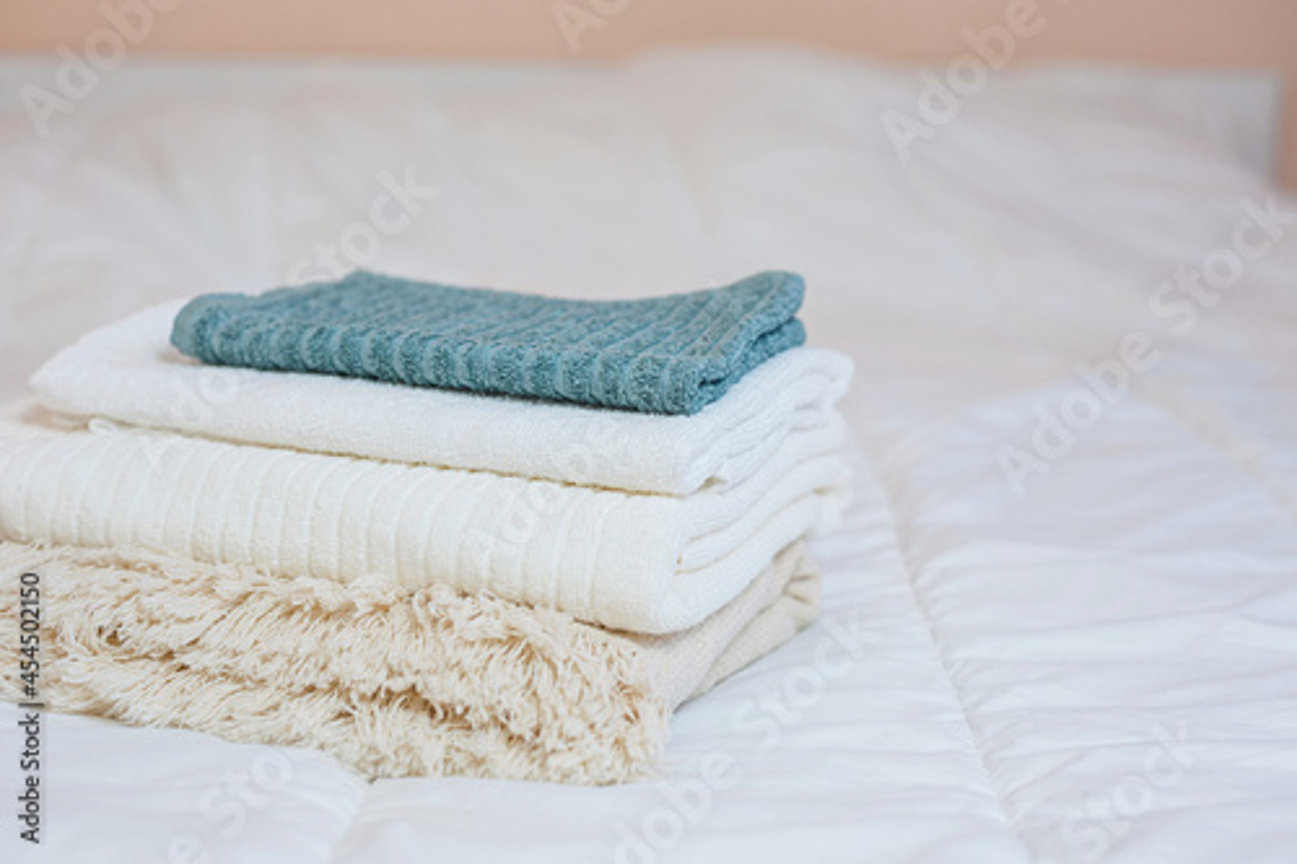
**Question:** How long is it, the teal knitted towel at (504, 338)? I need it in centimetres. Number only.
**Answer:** 27.4

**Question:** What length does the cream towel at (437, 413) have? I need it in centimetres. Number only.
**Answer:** 33.5

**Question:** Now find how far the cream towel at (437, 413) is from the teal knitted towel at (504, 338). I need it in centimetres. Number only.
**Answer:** 5.5

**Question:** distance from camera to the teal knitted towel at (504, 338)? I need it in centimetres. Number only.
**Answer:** 85.0

